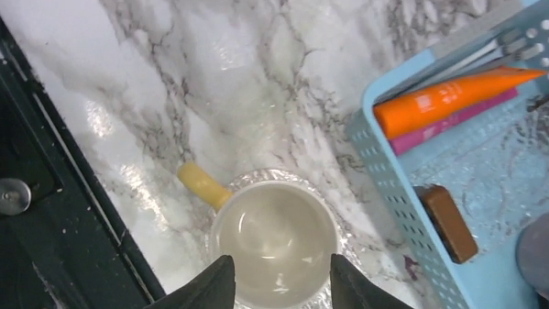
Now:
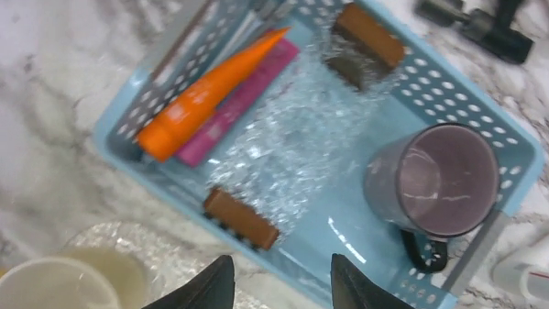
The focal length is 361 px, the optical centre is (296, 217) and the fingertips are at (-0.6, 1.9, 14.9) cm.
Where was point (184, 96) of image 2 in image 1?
[435, 91]
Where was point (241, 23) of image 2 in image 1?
[482, 48]
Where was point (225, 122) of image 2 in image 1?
[440, 128]
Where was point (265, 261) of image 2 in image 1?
[454, 272]
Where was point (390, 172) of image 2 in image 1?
out of view
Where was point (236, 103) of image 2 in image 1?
[456, 116]
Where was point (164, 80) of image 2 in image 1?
[428, 69]
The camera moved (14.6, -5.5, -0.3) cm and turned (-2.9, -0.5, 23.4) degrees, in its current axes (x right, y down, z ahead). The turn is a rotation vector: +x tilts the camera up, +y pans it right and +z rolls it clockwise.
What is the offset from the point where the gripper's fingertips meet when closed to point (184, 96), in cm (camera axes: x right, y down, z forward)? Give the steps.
In image 1: (435, 91)
Lens distortion: small
Corrected for the turn = (435, 91) rotated by (2.9, 0.5, -23.4) degrees = (375, 23)
Disparity in x = 375 - 184 = 191 px
Pixels from centre = 375 - 296 = 79 px
Depth = (focal length × move right - pixels from centre × move ahead) / disparity = (361 × 14.6 - 79 × (-0.3)) / 191 = (5270.6 - (-23.7)) / 191 = 5294.3 / 191 = 27.7 cm
Right of the camera = (x - centre x) × depth / focal length = (184 - 296) × 27.7 / 361 = -8.6 cm
Down from the camera = (y - centre y) × depth / focal length = (96 - 217) × 27.7 / 361 = -9.3 cm
Offset = (right, down, depth) - fingertips = (-8.6, -9.3, 27.7) - (-0.6, 1.9, 14.9) = (-8.0, -11.2, 12.8) cm
Would the fingertips close on that exact spot? no
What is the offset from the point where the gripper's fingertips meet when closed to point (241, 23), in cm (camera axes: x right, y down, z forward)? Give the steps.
In image 1: (482, 48)
Lens distortion: small
Corrected for the turn = (482, 48) rotated by (2.9, 0.5, -23.4) degrees = (402, -39)
Disparity in x = 402 - 241 = 161 px
Pixels from centre = 402 - 296 = 106 px
Depth = (focal length × move right - pixels from centre × move ahead) / disparity = (361 × 14.6 - 106 × (-0.3)) / 161 = (5270.6 - (-31.8)) / 161 = 5302.4 / 161 = 32.9 cm
Right of the camera ≈ -5.0 cm
Down from the camera ≈ -17.9 cm
Offset = (right, down, depth) - fingertips = (-5.0, -17.9, 32.9) - (-0.6, 1.9, 14.9) = (-4.4, -19.8, 18.0) cm
Would the fingertips close on that exact spot? no
